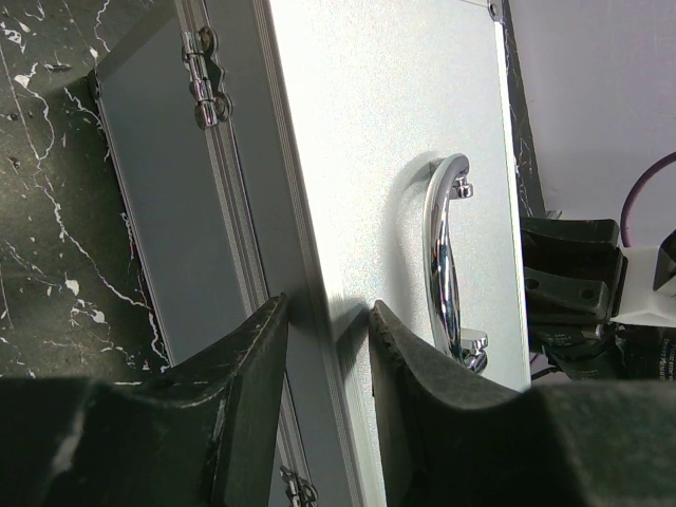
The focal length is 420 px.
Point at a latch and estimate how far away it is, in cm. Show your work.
Position in the image: (214, 106)
Endpoints: (196, 33), (216, 123)
Apparent size = √((216 − 196)² + (123 − 33)²) = 92 px
True size ≈ 2.9 cm
Distance from the camera = focal length × true size / apparent size = 420 × 2.9 / 92 = 13.2 cm
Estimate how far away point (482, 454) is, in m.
0.047
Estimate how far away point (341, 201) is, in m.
0.133
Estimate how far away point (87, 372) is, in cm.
22.7
